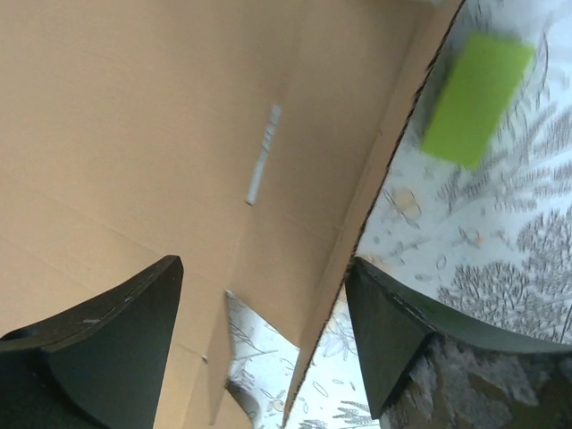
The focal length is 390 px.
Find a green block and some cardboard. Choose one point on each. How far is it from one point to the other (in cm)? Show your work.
Green block: at (485, 76), depth: about 16.7 cm
Cardboard: at (104, 98), depth: about 26.1 cm
Difference across the image: about 20.6 cm
Depth difference = 26.1 - 16.7 = 9.4 cm
Distance = sqrt(difference across the image^2 + depth difference^2) = sqrt(20.6^2 + 9.4^2) = 22.6 cm
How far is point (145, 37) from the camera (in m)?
0.238
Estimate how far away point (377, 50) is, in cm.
18.7
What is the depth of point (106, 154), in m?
0.270
